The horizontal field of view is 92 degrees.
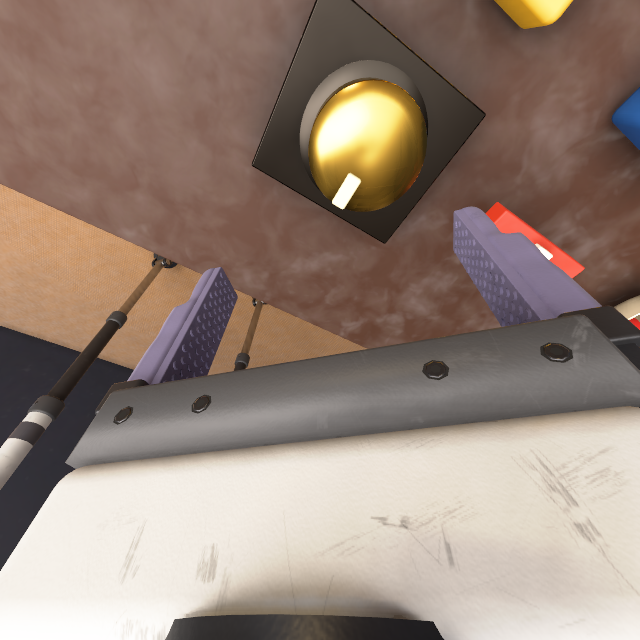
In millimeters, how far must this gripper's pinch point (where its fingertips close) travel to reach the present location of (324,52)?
197

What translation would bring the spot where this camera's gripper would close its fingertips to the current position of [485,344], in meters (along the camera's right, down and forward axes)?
(0.026, 0.035, -0.090)

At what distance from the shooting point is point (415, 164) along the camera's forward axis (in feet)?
0.779

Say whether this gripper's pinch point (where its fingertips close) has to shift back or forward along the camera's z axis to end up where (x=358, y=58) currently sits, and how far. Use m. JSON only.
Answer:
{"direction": "forward", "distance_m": 0.089}

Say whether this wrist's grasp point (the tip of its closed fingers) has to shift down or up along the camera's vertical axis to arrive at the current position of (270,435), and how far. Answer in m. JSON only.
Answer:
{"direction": "down", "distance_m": 0.052}

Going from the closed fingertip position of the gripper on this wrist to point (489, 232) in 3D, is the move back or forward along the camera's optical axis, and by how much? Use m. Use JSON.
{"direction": "back", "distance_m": 0.038}

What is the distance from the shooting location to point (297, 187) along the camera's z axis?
0.992 feet

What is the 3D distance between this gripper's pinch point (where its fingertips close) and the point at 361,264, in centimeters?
27.1

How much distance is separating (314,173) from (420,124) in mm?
85

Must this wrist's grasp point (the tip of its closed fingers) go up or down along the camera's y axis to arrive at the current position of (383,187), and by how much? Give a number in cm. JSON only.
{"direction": "up", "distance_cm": 7.7}

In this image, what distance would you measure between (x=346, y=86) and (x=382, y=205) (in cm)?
8.8

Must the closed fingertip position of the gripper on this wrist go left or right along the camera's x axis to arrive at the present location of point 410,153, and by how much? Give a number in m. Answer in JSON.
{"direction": "right", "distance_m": 0.062}

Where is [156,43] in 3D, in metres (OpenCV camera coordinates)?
(-0.146, -0.248, 0.274)

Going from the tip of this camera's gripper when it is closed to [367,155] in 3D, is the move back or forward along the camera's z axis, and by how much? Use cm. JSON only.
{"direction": "forward", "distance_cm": 8.3}

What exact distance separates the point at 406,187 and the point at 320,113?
0.285ft

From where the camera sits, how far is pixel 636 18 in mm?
254

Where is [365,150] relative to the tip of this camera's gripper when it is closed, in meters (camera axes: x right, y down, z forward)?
(0.028, -0.098, 0.081)

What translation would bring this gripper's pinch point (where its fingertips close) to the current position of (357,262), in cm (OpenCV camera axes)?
(4.4, -4.7, 26.1)

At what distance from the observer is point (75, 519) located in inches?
2.14

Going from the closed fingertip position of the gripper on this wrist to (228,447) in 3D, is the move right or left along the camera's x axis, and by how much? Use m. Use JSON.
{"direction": "left", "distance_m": 0.024}
